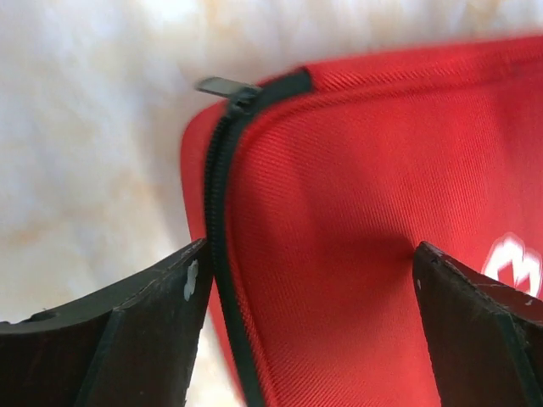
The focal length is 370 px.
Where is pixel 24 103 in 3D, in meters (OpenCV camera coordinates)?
(-0.111, -0.045, 0.178)

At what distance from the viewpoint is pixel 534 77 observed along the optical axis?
0.543 feet

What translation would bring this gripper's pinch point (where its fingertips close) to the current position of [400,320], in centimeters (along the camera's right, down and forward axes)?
(3.8, 3.1, 0.2)

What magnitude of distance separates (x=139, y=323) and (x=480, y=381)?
3.28 inches

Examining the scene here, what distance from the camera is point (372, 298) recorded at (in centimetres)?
14.6

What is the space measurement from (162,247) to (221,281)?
8.9 cm

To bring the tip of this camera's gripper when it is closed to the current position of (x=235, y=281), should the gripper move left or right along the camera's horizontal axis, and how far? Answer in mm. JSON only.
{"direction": "left", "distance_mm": 29}

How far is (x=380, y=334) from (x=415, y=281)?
0.027 meters

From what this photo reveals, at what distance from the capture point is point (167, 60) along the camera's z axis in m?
0.193

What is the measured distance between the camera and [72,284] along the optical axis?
0.651 feet

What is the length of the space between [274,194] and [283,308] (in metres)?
0.042

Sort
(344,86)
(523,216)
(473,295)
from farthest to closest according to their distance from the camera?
(523,216)
(344,86)
(473,295)

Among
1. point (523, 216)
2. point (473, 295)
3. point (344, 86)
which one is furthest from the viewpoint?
point (523, 216)

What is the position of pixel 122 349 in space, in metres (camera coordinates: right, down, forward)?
(-0.032, 0.032, 0.082)

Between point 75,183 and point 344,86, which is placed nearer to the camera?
point 344,86

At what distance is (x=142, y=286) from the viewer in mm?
98

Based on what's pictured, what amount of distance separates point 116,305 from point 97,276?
0.427 feet

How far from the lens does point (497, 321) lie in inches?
2.96

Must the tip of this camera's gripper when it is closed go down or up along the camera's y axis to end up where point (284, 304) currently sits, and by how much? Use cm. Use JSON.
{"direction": "down", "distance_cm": 1.8}

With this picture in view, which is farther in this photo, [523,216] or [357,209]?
[523,216]

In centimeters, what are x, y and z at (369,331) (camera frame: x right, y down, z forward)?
(4.0, 5.3, 14.7)

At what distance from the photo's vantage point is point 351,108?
0.446 feet

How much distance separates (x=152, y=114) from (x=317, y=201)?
10.8cm

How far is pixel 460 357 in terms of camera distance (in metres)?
0.096

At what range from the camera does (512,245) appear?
17.1cm

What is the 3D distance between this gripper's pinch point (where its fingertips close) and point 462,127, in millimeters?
86
